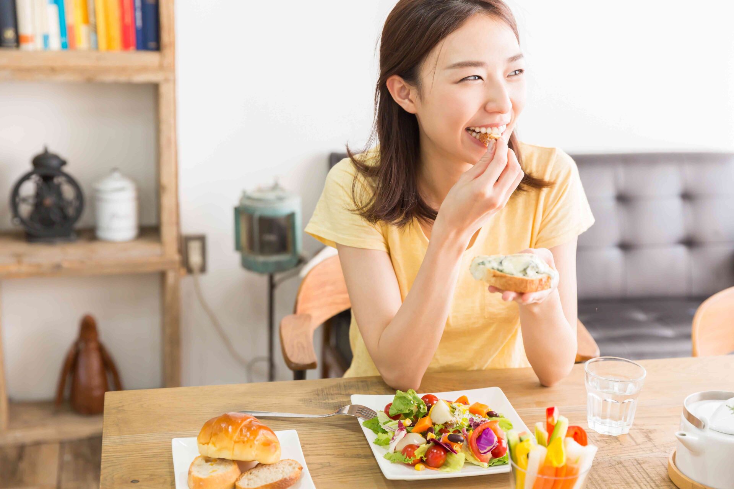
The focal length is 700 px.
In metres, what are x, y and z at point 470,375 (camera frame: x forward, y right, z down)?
(1.28, 0.19, 0.24)

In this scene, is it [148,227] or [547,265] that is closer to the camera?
[547,265]

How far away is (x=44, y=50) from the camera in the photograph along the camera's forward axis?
7.33 feet

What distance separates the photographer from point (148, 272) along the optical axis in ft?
8.84

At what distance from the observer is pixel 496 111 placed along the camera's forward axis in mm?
1239

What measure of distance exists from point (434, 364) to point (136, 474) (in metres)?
0.69

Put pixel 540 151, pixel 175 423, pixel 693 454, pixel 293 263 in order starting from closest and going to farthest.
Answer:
pixel 693 454
pixel 175 423
pixel 540 151
pixel 293 263

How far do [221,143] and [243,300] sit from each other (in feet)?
2.04

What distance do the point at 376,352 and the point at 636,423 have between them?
17.8 inches

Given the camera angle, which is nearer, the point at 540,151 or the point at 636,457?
the point at 636,457

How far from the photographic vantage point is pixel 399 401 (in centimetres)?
106

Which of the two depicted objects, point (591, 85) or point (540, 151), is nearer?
point (540, 151)

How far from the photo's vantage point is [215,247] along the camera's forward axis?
2.70 metres

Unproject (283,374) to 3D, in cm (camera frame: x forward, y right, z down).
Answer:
(289, -34, 54)

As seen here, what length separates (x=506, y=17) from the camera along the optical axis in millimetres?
1309

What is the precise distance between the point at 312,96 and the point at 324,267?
98 cm

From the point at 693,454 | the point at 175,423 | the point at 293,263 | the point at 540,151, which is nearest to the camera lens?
the point at 693,454

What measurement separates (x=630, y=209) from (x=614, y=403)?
6.08 feet

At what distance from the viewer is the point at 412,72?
53.3 inches

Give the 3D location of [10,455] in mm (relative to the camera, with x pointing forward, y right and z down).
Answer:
(2420, -1234, 731)

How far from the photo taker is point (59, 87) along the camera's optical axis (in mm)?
2475

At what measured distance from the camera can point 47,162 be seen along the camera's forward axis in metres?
2.30

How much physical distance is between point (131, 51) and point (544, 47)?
1.57 metres
